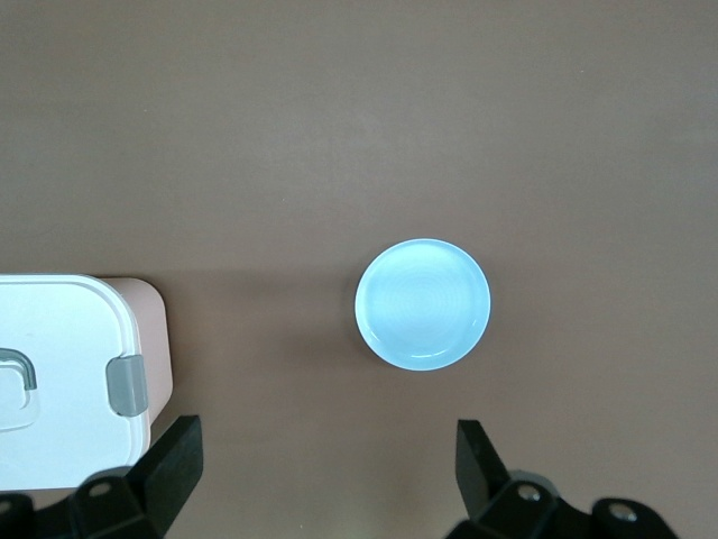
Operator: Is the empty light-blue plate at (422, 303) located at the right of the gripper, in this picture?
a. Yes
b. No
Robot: a. Yes
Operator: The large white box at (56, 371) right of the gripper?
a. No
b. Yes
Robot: a. No
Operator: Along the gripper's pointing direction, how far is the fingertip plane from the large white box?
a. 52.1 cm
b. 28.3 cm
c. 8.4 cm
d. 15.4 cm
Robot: b. 28.3 cm
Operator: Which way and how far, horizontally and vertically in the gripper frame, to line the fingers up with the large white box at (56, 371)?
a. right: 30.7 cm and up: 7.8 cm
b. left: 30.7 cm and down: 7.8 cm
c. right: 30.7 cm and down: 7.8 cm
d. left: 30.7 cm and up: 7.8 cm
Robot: b. left: 30.7 cm and down: 7.8 cm
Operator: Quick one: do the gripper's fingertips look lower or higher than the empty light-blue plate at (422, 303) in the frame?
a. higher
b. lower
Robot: b. lower
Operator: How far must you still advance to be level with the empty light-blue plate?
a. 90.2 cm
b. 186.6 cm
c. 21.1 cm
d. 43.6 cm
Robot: d. 43.6 cm
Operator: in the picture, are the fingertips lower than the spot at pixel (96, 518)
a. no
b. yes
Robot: a. no
